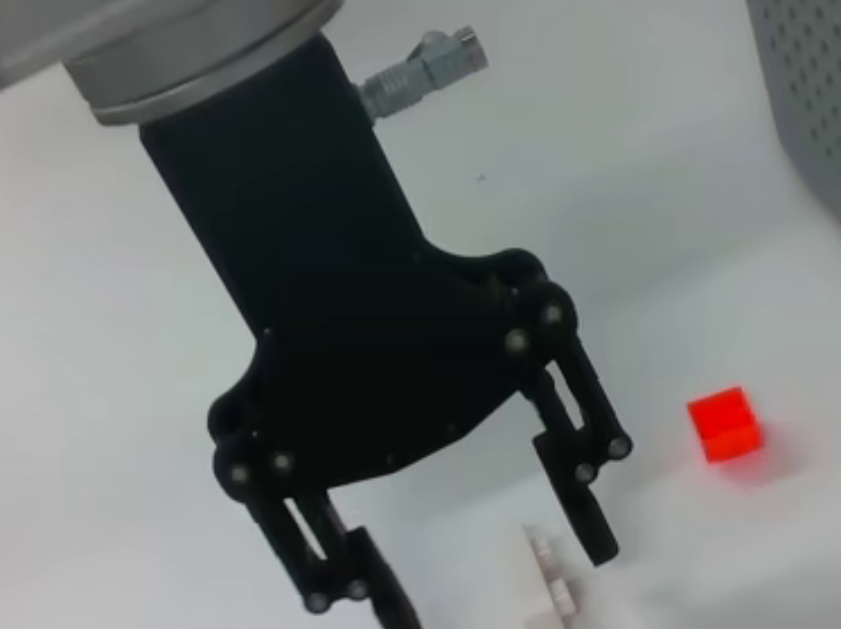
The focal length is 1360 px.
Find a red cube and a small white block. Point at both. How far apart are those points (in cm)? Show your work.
Red cube: at (720, 424), depth ≈ 36.8 cm
Small white block: at (555, 598), depth ≈ 35.3 cm
Offset across the image ≈ 6.3 cm
Depth offset = 36.8 - 35.3 = 1.5 cm
Total distance = √(offset across the image² + depth offset²) = √(6.3² + 1.5²) = 6.5 cm
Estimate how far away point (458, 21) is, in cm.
58.6
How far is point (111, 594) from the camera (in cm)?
42.4
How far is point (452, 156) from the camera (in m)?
0.520
